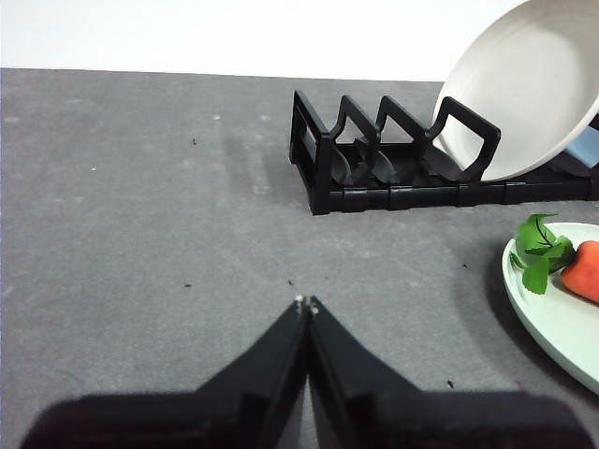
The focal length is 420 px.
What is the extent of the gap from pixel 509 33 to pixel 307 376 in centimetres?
48.1

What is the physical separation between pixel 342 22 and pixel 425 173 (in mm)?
388

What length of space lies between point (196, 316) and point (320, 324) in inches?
7.40

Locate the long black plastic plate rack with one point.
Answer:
[393, 159]

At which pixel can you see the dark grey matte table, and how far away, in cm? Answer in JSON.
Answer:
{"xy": [141, 215], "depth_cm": 36.2}

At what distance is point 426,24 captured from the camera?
74.8 cm

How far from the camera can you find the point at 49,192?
0.38m

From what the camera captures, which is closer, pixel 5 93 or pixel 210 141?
pixel 210 141

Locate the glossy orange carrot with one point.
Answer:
[589,271]

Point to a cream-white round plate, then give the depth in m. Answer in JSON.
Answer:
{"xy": [533, 94], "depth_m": 0.430}

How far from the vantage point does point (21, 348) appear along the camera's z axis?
24.5cm

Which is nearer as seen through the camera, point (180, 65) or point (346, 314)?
point (346, 314)

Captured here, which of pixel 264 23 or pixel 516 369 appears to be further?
pixel 264 23

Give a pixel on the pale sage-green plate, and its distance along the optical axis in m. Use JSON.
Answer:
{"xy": [552, 319], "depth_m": 0.302}

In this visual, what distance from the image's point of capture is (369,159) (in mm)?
385

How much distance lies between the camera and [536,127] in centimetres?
41.3

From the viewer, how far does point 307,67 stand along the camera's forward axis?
748 mm

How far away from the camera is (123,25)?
0.65 metres

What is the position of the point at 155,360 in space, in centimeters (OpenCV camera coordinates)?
(-8.7, 7.9, 24.8)

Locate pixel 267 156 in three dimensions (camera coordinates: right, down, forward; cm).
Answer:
(-4.4, -7.8, 48.0)

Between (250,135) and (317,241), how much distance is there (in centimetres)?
22.1

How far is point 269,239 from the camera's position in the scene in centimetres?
35.3
